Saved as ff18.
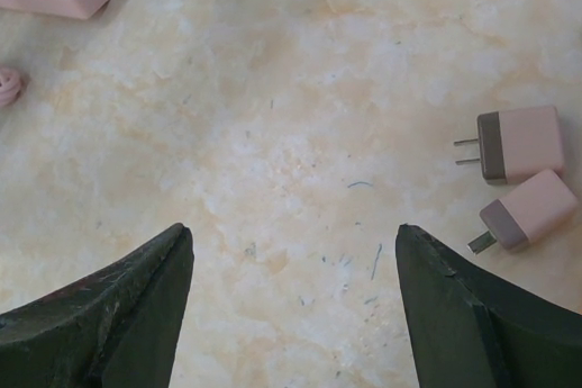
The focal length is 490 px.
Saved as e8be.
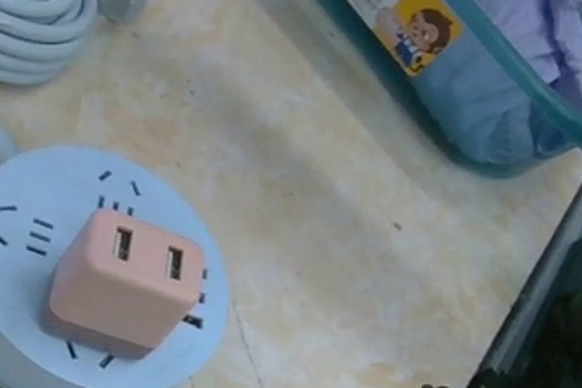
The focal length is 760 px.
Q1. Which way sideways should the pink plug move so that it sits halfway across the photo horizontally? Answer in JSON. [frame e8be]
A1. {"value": "right"}

